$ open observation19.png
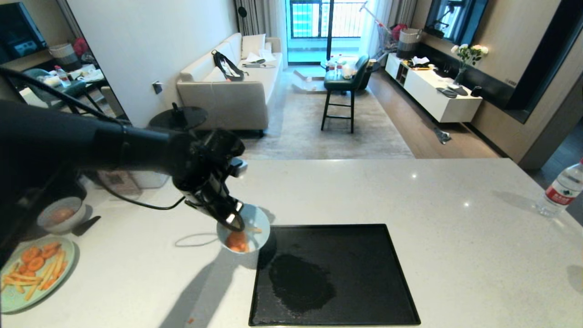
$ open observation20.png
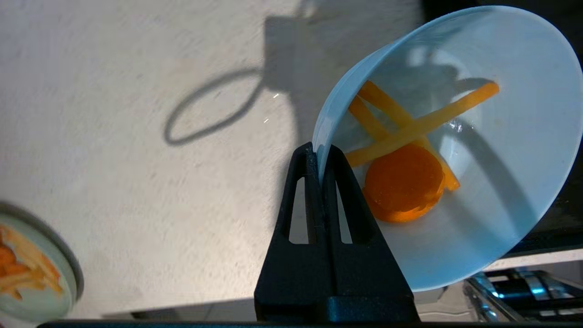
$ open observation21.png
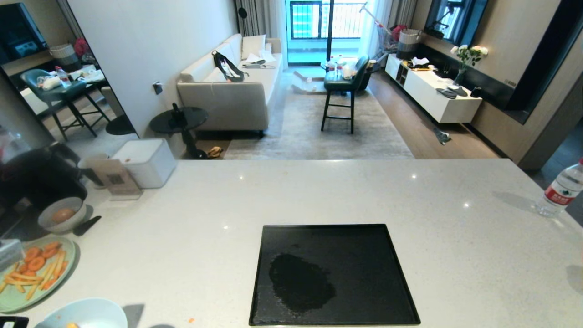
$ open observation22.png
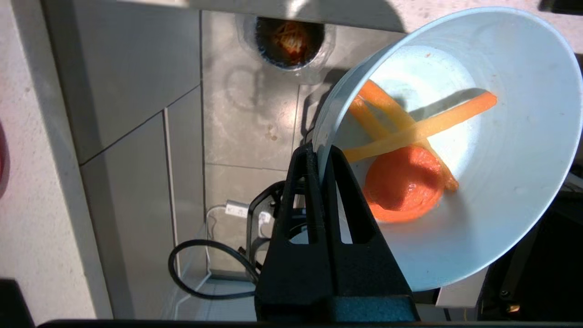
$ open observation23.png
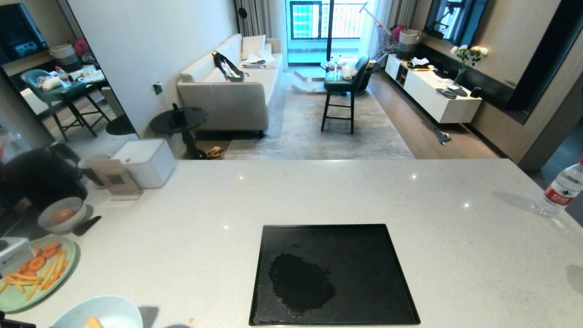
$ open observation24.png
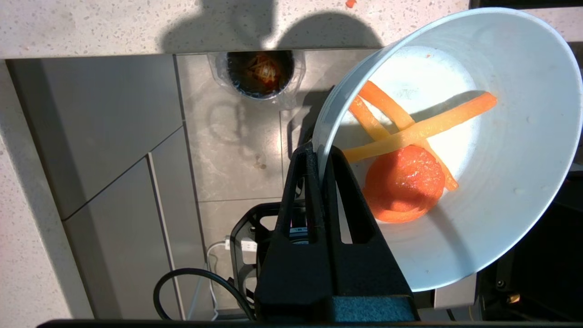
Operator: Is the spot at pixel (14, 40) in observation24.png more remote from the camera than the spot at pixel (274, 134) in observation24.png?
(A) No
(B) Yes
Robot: (A)
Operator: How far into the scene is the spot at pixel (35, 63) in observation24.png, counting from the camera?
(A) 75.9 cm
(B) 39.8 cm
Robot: (B)
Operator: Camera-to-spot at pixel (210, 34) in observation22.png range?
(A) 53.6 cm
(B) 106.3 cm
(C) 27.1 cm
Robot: (B)
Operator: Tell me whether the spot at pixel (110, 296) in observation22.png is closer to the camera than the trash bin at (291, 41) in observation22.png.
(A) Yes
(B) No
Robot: (A)
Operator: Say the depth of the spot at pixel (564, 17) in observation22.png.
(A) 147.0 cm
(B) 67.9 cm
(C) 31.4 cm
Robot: (C)
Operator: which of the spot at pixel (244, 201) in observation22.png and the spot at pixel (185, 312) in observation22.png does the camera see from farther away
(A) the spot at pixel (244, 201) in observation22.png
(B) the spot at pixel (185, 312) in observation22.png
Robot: (A)
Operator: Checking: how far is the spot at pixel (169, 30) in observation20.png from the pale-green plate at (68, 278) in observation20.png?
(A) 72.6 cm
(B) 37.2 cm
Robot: (B)
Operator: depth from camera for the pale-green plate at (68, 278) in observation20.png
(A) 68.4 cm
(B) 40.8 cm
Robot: (B)
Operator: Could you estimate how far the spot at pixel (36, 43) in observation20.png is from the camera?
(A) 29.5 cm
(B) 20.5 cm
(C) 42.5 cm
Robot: (A)
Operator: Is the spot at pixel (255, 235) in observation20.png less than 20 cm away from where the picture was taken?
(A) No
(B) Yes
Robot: (A)
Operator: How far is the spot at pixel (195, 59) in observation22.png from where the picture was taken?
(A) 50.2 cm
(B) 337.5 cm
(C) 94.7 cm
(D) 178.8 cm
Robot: (C)
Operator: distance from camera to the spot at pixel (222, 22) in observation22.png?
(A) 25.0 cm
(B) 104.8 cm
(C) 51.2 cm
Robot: (B)
